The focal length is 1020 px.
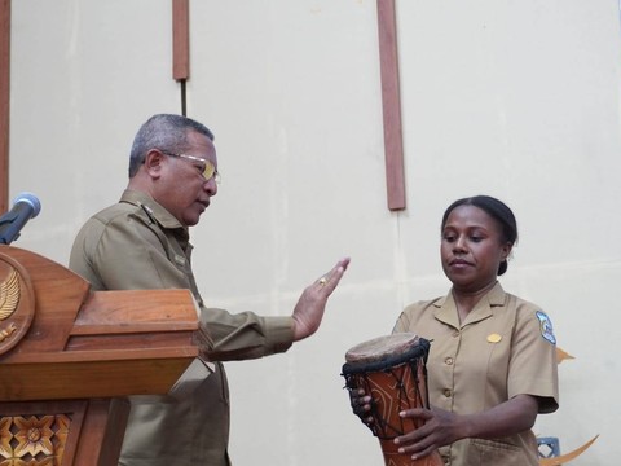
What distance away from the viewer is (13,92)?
5.69m

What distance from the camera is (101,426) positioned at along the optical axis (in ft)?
5.33

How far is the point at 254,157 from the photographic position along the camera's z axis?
16.7ft

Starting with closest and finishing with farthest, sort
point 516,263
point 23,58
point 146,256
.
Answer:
point 146,256
point 516,263
point 23,58

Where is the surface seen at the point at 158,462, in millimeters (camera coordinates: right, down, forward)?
(-358, 542, 2420)

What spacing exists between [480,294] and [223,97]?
2.75 m

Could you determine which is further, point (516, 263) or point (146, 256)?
point (516, 263)

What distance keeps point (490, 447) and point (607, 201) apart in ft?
6.88

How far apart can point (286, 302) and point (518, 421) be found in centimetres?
252

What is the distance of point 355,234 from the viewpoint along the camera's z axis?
15.8 ft

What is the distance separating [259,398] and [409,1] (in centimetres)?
203

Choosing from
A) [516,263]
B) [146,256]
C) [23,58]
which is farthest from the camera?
[23,58]

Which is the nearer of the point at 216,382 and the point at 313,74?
the point at 216,382

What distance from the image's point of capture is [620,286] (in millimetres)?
4220

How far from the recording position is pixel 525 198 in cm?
448

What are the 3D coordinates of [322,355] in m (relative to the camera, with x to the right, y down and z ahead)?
(0.06, 0.57, 4.79)

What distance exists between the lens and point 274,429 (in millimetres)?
4835

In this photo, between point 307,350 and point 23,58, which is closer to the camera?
point 307,350

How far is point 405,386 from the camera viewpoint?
2.43 metres

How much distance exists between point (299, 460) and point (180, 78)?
2.04 m

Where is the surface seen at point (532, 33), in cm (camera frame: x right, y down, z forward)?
(101, -91, 461)

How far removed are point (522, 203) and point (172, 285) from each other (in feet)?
8.07

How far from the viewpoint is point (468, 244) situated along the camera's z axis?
2.75 meters
